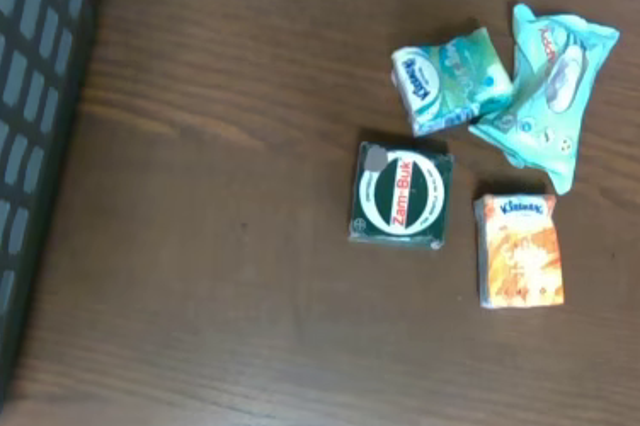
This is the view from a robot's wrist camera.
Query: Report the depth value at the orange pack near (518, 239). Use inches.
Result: roughly 14.0 inches
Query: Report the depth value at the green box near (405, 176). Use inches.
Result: roughly 14.2 inches
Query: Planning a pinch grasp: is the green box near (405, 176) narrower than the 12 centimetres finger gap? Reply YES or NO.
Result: YES
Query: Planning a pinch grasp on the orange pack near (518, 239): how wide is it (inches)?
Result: roughly 2.0 inches
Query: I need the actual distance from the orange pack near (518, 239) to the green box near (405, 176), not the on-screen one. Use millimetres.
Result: roughly 83 millimetres
